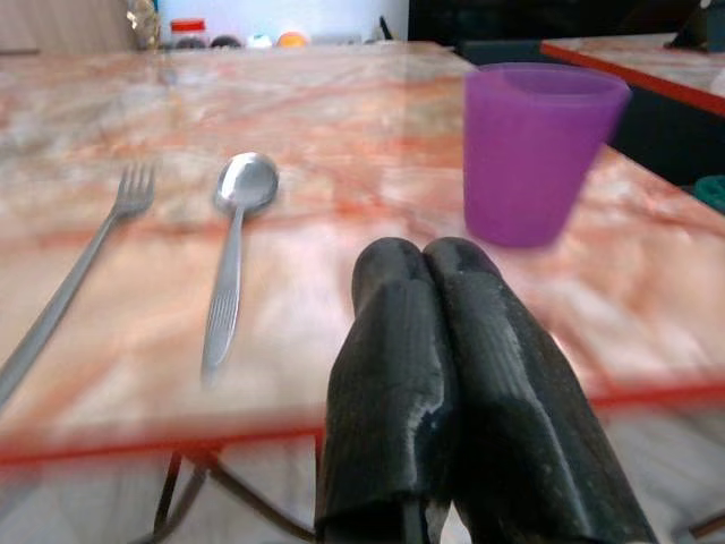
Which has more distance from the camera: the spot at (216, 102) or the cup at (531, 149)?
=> the spot at (216, 102)
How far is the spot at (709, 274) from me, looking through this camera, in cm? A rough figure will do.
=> about 22cm
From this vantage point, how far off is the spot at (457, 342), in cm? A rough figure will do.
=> about 7cm
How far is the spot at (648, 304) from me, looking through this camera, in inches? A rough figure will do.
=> about 8in
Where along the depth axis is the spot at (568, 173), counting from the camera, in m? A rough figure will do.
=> about 0.21m
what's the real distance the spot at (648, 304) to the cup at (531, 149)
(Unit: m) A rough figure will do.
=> about 0.08m
